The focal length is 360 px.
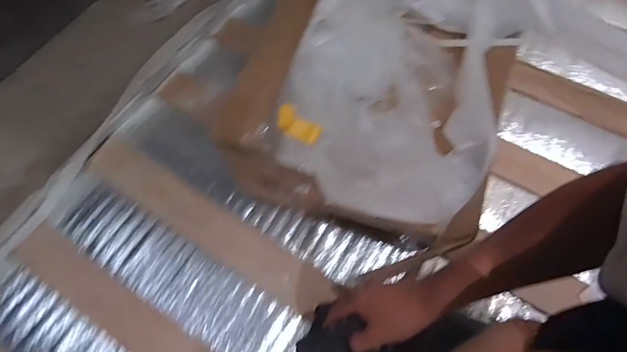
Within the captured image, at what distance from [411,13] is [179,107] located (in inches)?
19.54

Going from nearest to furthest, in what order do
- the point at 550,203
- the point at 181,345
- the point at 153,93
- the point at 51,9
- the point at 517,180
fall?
the point at 550,203
the point at 181,345
the point at 517,180
the point at 153,93
the point at 51,9

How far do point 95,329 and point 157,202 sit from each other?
0.758ft

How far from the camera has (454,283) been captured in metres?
0.39

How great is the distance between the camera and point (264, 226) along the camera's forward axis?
0.67 metres

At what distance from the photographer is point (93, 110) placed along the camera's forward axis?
0.68 meters

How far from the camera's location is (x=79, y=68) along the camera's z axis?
0.66 metres

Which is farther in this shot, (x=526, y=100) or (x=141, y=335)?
(x=526, y=100)

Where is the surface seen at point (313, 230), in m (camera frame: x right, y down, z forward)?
(0.001, 0.100, 0.658)

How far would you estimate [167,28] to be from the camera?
31.16 inches

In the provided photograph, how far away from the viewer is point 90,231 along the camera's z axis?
0.66 m

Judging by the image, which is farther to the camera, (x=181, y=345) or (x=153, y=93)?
(x=153, y=93)

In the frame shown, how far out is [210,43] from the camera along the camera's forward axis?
2.663ft

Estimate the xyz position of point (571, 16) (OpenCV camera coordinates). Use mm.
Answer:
(502, -311, 705)

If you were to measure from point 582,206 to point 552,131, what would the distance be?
42.7cm

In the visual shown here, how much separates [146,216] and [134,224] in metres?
0.03

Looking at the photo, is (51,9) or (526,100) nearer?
(526,100)

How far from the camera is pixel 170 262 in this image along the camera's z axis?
0.65 meters

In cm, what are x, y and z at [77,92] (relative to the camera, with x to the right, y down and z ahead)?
(-43.0, -15.3, 66.0)

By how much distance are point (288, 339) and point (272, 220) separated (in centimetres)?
20.4

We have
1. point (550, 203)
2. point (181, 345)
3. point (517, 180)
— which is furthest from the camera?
point (517, 180)

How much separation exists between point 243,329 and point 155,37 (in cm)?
61.8

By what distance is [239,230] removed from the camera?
667mm
